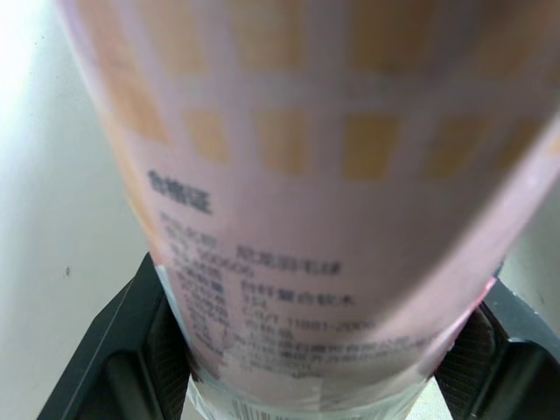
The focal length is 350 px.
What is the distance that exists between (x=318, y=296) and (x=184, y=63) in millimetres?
35

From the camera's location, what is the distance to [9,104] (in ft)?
0.552

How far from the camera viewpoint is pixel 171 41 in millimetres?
39

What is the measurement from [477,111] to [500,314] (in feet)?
0.136

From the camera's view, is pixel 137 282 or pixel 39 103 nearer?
pixel 137 282

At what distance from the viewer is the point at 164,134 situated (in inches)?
1.78

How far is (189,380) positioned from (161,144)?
5.6cm

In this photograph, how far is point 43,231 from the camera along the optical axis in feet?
0.468

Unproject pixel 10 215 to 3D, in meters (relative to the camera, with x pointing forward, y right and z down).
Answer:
(0.147, -0.117, 0.003)

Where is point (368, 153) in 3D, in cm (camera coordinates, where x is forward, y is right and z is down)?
(4.0, 1.0, -0.7)

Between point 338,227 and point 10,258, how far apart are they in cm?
15.3

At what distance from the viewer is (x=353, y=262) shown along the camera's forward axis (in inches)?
1.84

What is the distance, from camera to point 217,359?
0.199 feet

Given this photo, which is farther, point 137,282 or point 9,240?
point 9,240

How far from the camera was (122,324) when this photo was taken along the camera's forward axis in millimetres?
61

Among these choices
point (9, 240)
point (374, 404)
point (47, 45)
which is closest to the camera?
point (374, 404)

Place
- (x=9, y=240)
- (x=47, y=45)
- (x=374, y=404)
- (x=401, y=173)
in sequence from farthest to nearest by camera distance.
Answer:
(x=47, y=45)
(x=9, y=240)
(x=374, y=404)
(x=401, y=173)

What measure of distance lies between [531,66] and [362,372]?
0.050 metres

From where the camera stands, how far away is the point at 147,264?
7.2 cm

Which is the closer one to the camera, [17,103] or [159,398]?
[159,398]

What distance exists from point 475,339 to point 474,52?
5.1 centimetres

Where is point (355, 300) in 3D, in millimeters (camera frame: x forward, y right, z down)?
(50, 11, 13)

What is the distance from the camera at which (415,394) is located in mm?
71
